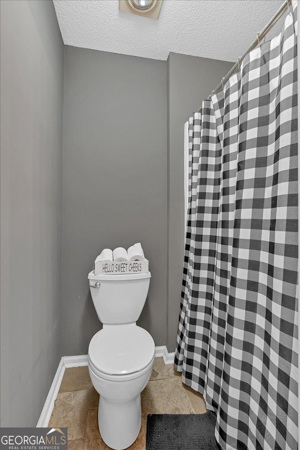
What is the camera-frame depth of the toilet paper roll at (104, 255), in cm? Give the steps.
Opposite edges: (95, 259), (113, 259)
Physical span parallel to the image plane ≈ 12.9 cm
Span in the image = 113 - 95 = 18 px
Focal length ≈ 220 px
Distance = focal length * physical span / span in the image = 220 * 12.9 / 18 = 157.7 cm
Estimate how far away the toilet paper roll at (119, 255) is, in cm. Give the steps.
Opposite edges: (112, 254), (127, 254)
Physical span parallel to the image plane ≈ 10.8 cm
Span in the image = 127 - 112 = 15 px
Distance = focal length * physical span / span in the image = 220 * 10.8 / 15 = 158.4 cm
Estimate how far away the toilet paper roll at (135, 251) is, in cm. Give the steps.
Opposite edges: (127, 252), (143, 252)
Physical span parallel to the image plane ≈ 12.2 cm
Span in the image = 143 - 127 = 16 px
Distance = focal length * physical span / span in the image = 220 * 12.2 / 16 = 167.8 cm
